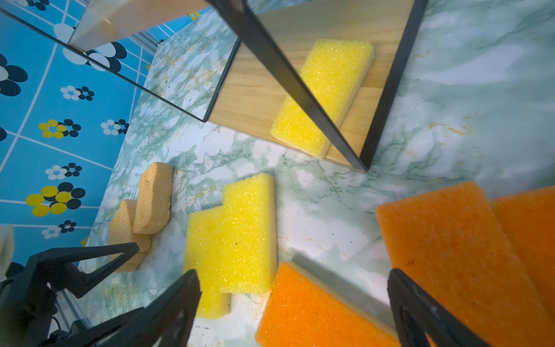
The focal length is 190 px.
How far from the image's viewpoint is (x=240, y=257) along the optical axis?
0.211 metres

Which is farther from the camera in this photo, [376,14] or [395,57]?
[376,14]

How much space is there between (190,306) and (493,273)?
0.542ft

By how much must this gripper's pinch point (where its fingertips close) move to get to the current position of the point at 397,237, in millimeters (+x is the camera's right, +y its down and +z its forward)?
(77, -3, 47)

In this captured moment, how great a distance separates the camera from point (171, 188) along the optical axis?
361 millimetres

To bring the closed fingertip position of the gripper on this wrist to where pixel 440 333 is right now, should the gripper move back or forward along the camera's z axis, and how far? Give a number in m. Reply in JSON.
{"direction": "back", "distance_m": 0.036}

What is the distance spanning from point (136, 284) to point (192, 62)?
449 millimetres

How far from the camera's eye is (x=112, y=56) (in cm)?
61.2

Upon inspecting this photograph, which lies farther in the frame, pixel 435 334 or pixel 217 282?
pixel 217 282

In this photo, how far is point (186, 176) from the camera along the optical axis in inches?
13.71

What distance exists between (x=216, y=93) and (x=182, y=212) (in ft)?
0.657

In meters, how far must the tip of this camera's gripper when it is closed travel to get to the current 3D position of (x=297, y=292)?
0.092

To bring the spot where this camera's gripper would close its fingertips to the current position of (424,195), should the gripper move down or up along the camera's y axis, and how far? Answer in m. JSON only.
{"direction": "up", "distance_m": 0.033}

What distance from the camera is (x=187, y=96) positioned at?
43.1cm

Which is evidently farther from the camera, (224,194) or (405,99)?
(224,194)

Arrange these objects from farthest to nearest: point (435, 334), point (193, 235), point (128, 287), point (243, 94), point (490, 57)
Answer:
point (128, 287) > point (243, 94) > point (193, 235) > point (490, 57) > point (435, 334)

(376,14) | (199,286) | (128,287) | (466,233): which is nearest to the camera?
(199,286)

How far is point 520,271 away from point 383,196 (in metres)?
0.086

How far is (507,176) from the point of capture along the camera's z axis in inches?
5.33

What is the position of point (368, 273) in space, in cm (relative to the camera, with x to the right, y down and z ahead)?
(6.3, 8.3, 16.4)

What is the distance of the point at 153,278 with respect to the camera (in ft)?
1.045

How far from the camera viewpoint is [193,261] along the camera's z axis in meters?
0.251

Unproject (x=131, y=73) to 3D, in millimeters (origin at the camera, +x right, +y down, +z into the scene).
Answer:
(-543, -300, 648)

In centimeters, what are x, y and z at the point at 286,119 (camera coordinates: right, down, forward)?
(-0.8, -5.1, 21.4)

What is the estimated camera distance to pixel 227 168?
295 millimetres

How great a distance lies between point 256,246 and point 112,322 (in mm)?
139

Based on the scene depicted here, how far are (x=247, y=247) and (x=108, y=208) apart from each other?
52.0 centimetres
